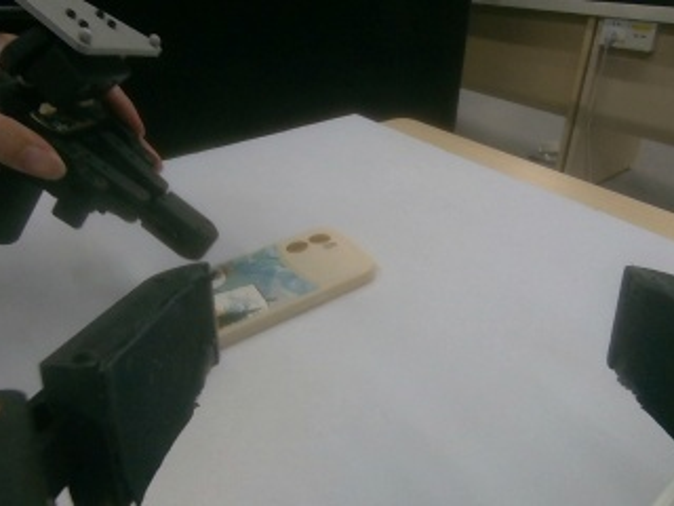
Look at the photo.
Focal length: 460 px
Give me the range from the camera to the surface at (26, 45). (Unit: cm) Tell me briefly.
Roughly 22.9 cm from the viewpoint.
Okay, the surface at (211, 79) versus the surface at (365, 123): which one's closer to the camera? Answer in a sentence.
Pretty sure it's the surface at (365, 123).
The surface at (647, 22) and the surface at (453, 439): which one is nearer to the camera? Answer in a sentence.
The surface at (453, 439) is closest.
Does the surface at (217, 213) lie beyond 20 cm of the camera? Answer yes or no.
yes
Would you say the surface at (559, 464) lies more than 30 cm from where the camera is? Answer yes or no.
no
